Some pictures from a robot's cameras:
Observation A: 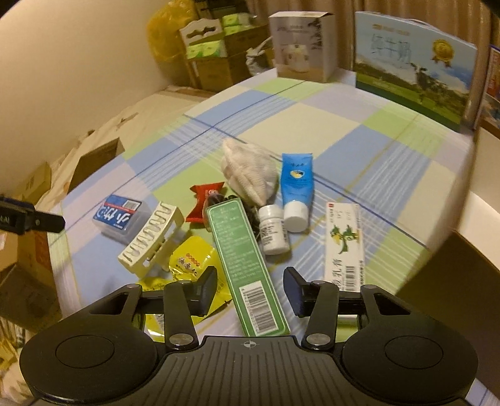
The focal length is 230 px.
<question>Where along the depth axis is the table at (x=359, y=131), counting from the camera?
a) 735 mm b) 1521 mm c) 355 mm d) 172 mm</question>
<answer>c</answer>
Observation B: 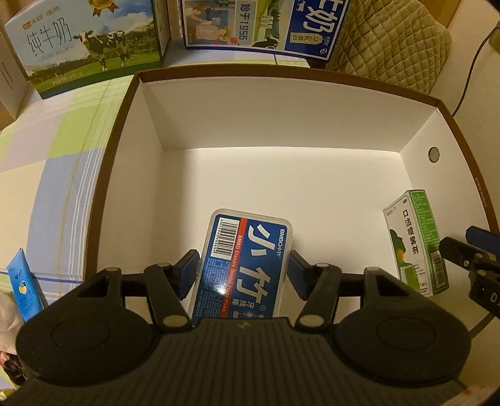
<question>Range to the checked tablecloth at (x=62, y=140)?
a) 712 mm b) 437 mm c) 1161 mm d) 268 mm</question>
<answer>d</answer>
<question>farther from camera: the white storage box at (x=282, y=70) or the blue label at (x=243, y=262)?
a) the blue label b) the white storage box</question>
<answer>b</answer>
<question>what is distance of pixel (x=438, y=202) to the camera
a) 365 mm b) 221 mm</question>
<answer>b</answer>
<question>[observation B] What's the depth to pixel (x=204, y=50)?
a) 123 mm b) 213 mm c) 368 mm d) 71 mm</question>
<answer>c</answer>
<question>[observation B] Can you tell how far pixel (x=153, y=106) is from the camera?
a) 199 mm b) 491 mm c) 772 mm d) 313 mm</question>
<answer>a</answer>
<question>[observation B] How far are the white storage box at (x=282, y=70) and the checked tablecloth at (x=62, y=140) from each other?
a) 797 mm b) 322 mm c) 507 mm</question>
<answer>b</answer>
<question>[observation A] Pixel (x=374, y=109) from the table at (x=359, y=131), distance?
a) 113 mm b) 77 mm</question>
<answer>a</answer>
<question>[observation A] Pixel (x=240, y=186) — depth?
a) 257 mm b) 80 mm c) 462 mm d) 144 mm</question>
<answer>a</answer>
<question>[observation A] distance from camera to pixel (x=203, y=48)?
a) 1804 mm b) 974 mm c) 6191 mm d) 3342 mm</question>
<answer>b</answer>
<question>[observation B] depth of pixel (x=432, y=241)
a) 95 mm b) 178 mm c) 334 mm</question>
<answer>b</answer>
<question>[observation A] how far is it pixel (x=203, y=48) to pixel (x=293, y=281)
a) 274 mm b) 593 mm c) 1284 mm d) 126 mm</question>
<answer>c</answer>
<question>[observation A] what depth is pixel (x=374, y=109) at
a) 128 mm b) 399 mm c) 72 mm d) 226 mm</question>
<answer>b</answer>
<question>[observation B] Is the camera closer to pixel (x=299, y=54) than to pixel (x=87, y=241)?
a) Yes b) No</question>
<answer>b</answer>
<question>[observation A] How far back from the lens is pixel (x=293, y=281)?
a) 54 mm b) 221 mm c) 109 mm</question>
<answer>c</answer>
